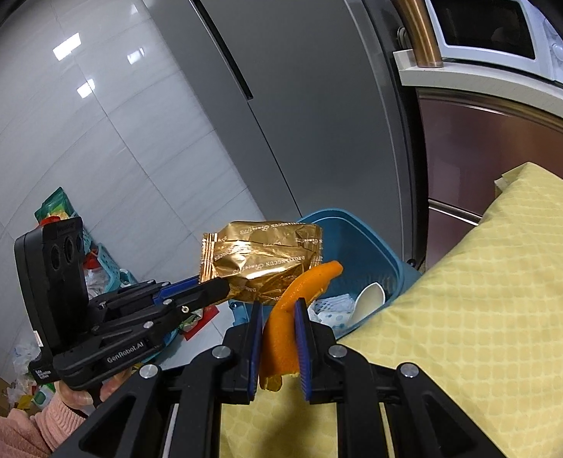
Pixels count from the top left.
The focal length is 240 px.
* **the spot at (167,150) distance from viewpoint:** 103.2 centimetres
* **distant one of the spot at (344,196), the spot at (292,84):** the spot at (344,196)
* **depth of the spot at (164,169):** 105.4 centimetres
